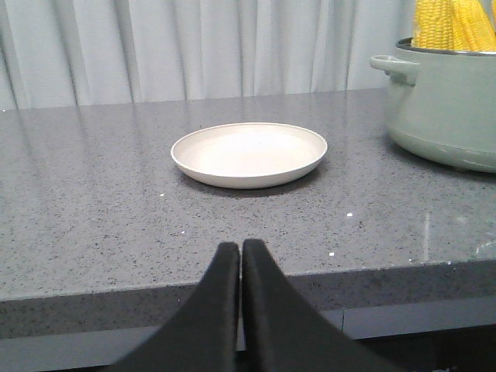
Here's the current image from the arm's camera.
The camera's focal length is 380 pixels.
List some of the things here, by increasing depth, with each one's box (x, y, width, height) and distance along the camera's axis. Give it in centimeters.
- light green pot: [370, 38, 126, 135]; 41.8 cm
- yellow corn cob: [412, 0, 42, 50]; 46.2 cm
- yellow corn cob: [452, 0, 44, 51]; 51.8 cm
- white shallow bowl: [170, 122, 157, 67]; 52.1 cm

